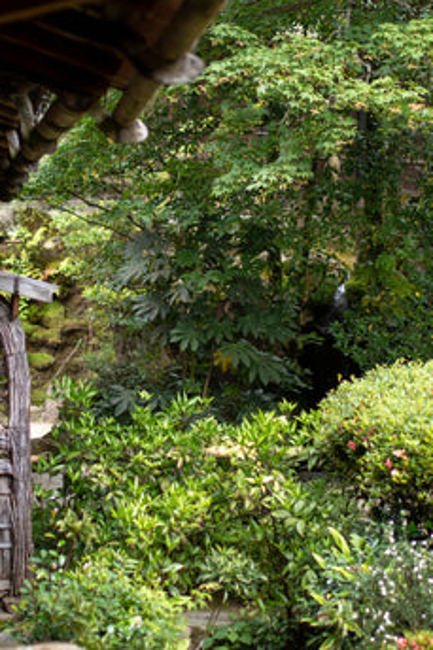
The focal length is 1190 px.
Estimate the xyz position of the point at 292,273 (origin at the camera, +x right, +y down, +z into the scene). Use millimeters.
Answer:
(786, -535, 12449)

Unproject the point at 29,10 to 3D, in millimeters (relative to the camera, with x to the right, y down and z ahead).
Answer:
(-448, -750, 2883)

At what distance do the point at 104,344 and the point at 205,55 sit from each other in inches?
197

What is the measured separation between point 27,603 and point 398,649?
2.10m

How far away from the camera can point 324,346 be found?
13011mm

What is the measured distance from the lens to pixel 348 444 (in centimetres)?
839

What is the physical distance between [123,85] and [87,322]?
44.4ft

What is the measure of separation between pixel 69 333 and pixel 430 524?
10.4 metres

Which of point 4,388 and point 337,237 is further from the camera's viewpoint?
point 337,237

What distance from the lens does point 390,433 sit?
26.4 feet

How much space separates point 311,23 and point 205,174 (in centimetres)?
190

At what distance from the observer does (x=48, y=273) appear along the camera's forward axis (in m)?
17.5

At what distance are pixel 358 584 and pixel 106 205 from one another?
25.3 feet

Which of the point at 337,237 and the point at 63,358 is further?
the point at 63,358

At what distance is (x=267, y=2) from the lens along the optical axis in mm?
12545

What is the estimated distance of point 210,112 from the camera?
12504 millimetres

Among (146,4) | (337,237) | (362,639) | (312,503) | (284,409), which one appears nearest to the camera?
(146,4)

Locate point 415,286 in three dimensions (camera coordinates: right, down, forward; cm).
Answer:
(196, -38, 1184)

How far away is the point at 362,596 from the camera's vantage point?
6964mm

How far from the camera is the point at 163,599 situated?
21.9 feet

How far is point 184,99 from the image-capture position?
41.2ft

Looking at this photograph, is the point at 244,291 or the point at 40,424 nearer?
the point at 244,291

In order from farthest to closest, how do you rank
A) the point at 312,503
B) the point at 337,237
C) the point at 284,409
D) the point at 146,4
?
the point at 337,237 → the point at 284,409 → the point at 312,503 → the point at 146,4
